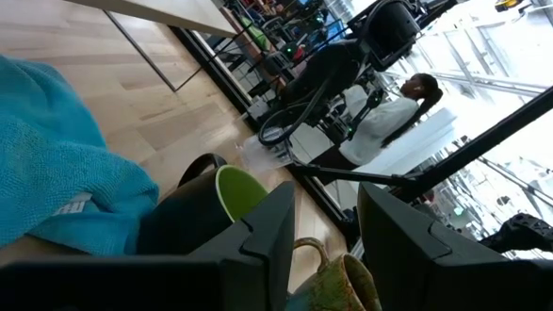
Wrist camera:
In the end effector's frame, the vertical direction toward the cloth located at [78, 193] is down.
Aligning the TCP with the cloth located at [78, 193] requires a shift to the left.
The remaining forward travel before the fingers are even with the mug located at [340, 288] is 0.152 m.
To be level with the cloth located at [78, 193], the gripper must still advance 0.091 m.
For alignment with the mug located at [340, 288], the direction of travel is right.
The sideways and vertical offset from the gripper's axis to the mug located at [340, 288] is 0.028 m right and 0.198 m down.
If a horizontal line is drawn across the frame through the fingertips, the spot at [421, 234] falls below it.
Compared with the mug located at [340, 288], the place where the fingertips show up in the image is higher.
